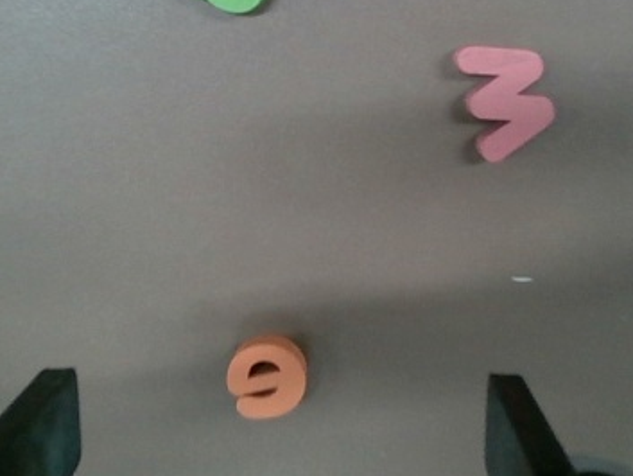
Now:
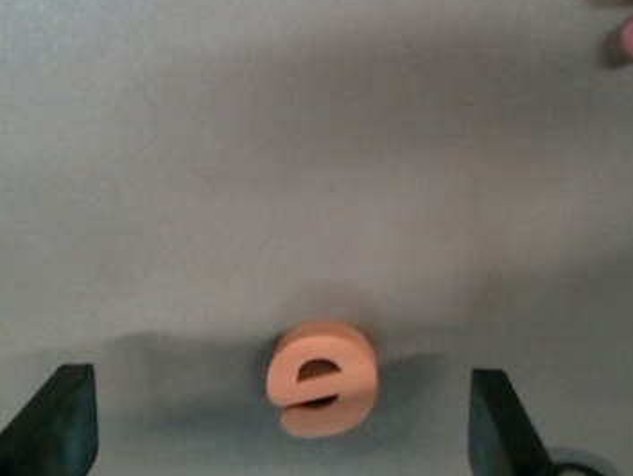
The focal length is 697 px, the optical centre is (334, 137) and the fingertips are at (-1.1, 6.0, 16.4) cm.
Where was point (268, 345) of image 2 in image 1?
[229, 349]
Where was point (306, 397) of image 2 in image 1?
[255, 389]
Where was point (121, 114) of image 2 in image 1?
[132, 184]
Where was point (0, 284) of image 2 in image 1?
[39, 302]
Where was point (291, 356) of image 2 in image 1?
[244, 359]
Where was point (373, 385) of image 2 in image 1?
[303, 381]
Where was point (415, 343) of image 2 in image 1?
[332, 351]
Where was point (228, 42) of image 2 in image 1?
[209, 138]
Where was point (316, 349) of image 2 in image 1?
[262, 354]
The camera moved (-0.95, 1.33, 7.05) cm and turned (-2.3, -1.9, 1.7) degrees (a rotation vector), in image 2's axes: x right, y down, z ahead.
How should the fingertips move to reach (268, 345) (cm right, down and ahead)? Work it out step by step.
Same point in image 1: (229, 349)
Lens distortion: small
Corrected for the turn = (229, 349) rotated by (2.3, 1.9, -1.7) degrees = (259, 321)
Parallax in y = 321 - 345 = -24 px
Pixels from centre = 321 - 137 = 184 px
Depth = (focal length * move down - pixels from centre * move ahead) / parallax = (697 * 1.33 - 184 * 7.05) / (-24) = (927.01 - 1297.2) / (-24) = -370.19 / (-24) = 15.4 cm
Right of the camera = (x - centre x) * depth / focal length = (268 - 334) * 15.4 / 697 = -1.5 cm
Down from the camera = (y - centre y) * depth / focal length = (345 - 137) * 15.4 / 697 = 4.6 cm
From the fingertips = (right, down, depth) - fingertips = (-1.5, 4.6, 15.4) - (-1.1, 6.0, 16.4) = (-0.4, -1.4, -1.0) cm
Would closing now pinch that exact spot? maybe
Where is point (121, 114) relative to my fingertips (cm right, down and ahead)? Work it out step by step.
Same point in image 1: (132, 184)
Lens distortion: small
Corrected for the turn = (132, 184) rotated by (2.3, 1.9, -1.7) degrees = (158, 161)
Parallax in y = 161 - 114 = 47 px
Pixels from centre = 161 - 137 = 24 px
Depth = (focal length * move down - pixels from centre * move ahead) / parallax = (697 * 1.33 - 24 * 7.05) / 47 = (927.01 - 169.2) / 47 = 757.81 / 47 = 16.1 cm
Right of the camera = (x - centre x) * depth / focal length = (121 - 334) * 16.1 / 697 = -4.9 cm
Down from the camera = (y - centre y) * depth / focal length = (114 - 137) * 16.1 / 697 = -0.5 cm
From the fingertips = (right, down, depth) - fingertips = (-4.9, -0.5, 16.1) - (-1.1, 6.0, 16.4) = (-3.8, -6.5, -0.3) cm
Would closing now pinch that exact spot? no
